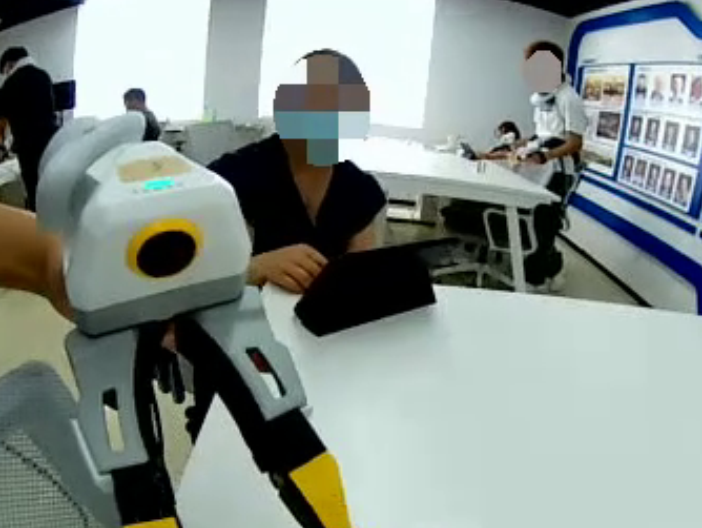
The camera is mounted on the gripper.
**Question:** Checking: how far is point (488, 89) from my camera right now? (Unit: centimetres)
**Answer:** Roughly 424.9 centimetres from the viewpoint.

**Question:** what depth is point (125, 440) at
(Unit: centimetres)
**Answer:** It's roughly 13.9 centimetres from the lens.

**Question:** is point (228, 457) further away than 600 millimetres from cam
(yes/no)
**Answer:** no

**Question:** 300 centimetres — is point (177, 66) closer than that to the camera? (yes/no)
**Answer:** no

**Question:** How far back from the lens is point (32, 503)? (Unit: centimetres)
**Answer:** About 20.3 centimetres.

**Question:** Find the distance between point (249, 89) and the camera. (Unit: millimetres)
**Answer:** About 4337 millimetres.

